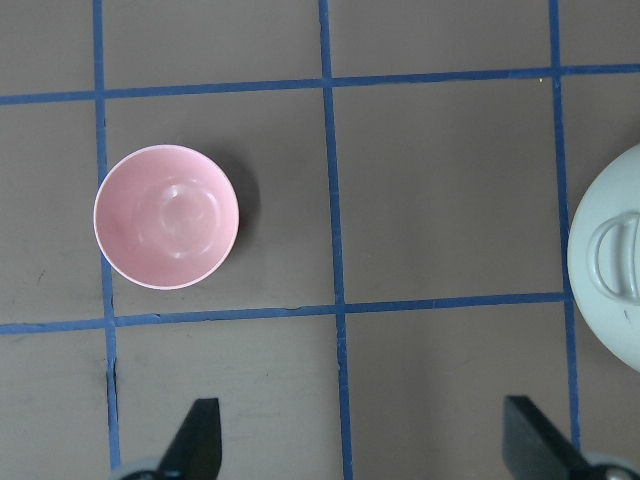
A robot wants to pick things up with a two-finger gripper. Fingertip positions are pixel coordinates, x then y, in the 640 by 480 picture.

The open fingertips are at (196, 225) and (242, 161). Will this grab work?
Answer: Yes

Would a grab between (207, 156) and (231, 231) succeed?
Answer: No

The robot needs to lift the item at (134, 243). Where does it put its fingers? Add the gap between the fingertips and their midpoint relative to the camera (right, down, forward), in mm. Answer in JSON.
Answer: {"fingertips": [[188, 217], [191, 143]], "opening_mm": 74, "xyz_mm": [-134, -59, 462]}

